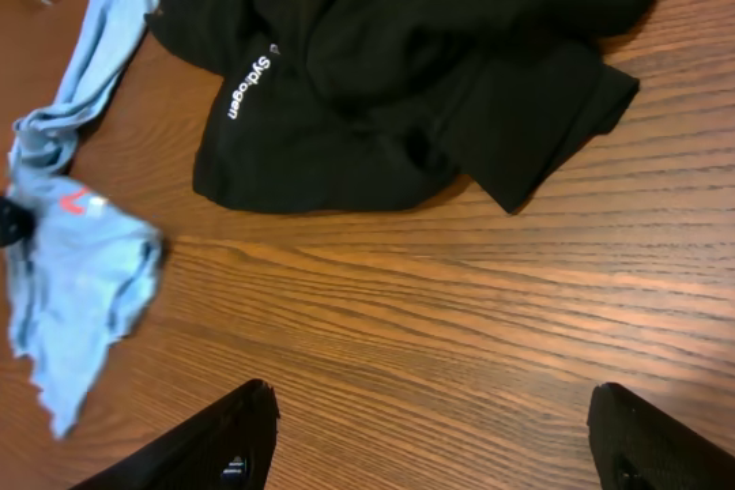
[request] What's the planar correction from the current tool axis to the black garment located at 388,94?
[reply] left: 2.4 cm and up: 4.6 cm
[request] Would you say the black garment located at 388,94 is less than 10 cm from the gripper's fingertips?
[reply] no
